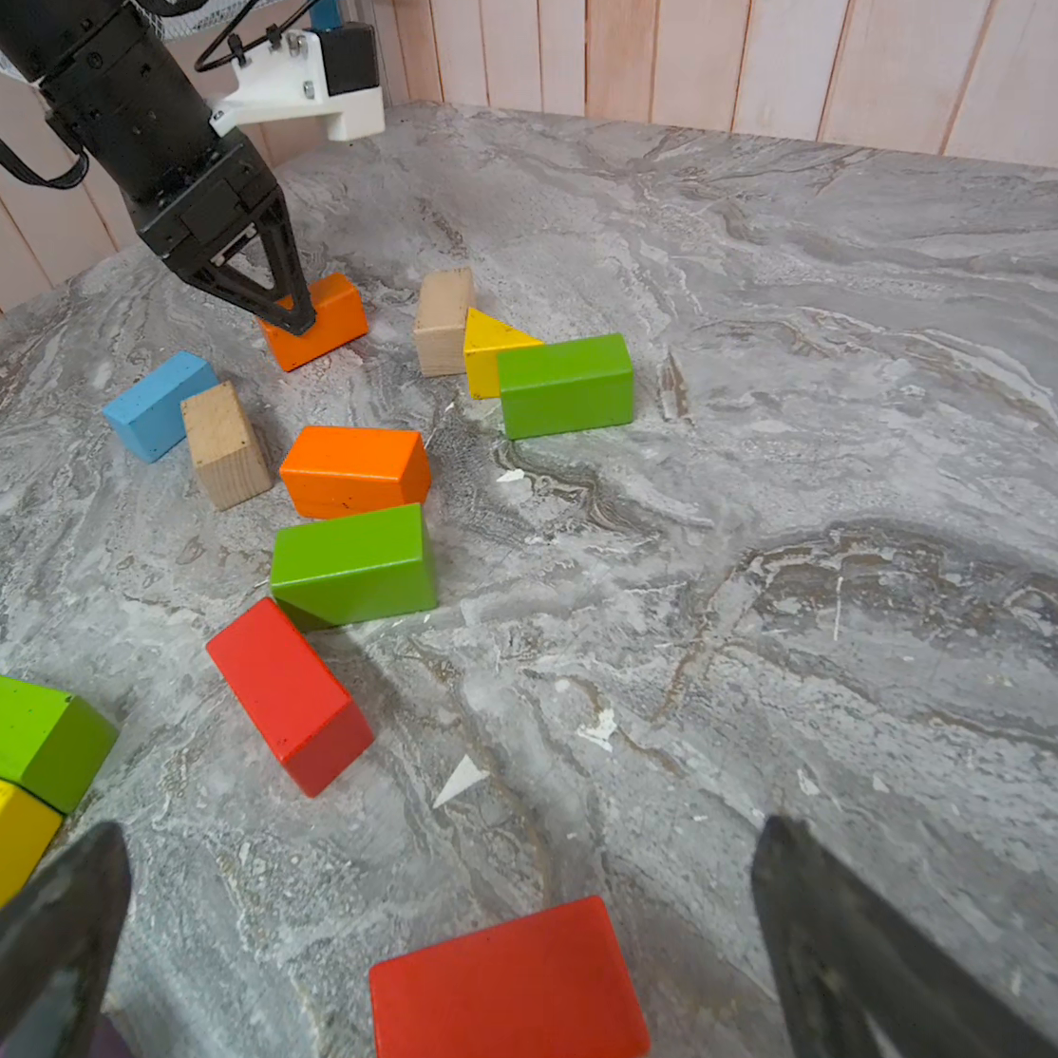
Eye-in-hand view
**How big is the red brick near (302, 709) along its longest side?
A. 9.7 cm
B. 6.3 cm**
B

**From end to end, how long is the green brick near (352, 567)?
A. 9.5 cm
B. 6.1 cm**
B

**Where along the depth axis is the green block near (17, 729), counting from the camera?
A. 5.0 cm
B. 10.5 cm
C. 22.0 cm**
C

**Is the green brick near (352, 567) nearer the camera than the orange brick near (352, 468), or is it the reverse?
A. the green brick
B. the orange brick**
A

